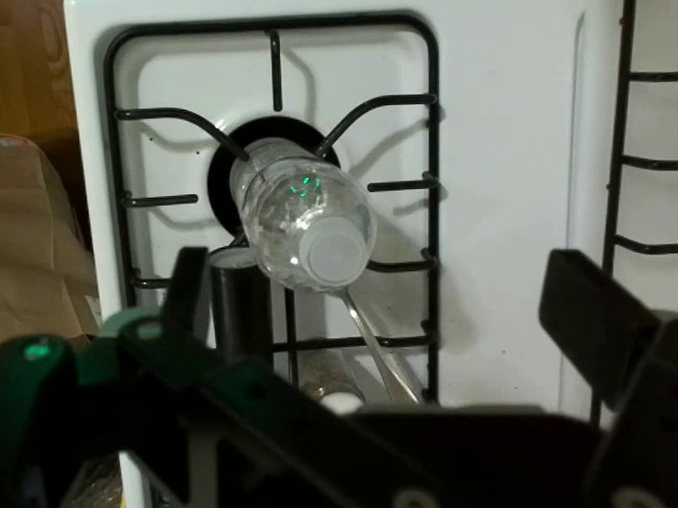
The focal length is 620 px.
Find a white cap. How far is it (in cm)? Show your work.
Position in the image: (333, 255)
Endpoints: (309, 227), (358, 276)
Size in pixels = √((358 − 309)² + (276 − 227)²) = 69 px
Real size ≈ 2.9 cm
Distance = focal length × real size ÷ size in pixels = 620 × 2.9 ÷ 69 = 26.1 cm
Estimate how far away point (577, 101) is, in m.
0.45
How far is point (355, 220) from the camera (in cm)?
27.1
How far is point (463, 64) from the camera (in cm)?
43.7
